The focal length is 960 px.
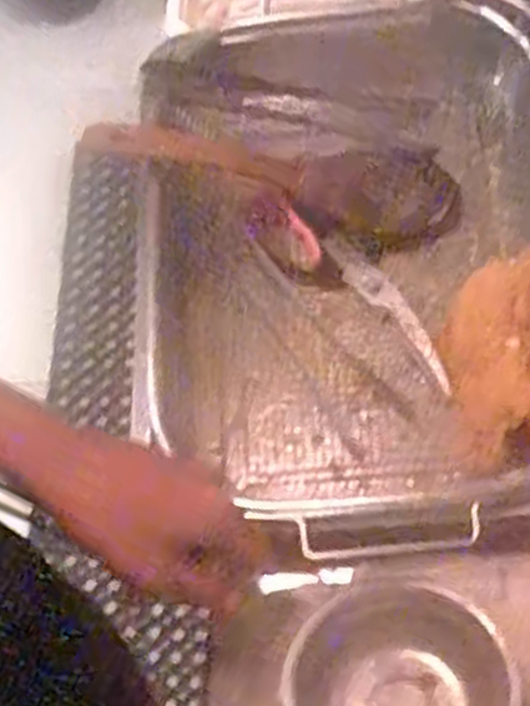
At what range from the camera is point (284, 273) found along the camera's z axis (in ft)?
2.318

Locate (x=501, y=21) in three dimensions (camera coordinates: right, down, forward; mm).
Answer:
(166, -228, 692)

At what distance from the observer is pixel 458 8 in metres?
0.720

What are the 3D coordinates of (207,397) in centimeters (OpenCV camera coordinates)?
(-3.9, 3.2, 67.9)

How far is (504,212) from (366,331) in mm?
134

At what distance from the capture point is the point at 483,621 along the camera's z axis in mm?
543

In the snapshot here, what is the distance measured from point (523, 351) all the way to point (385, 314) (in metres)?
0.110

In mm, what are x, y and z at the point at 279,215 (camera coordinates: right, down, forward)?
(12, -99, 725)

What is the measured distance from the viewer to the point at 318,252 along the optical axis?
27.54 inches

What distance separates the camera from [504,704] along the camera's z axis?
53.1cm

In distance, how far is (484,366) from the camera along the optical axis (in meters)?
0.615

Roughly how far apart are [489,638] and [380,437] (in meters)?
0.157

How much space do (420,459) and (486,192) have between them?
0.215m

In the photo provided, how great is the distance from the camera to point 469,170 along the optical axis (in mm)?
718

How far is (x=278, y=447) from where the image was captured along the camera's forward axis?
64.5cm

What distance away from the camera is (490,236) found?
0.698 metres
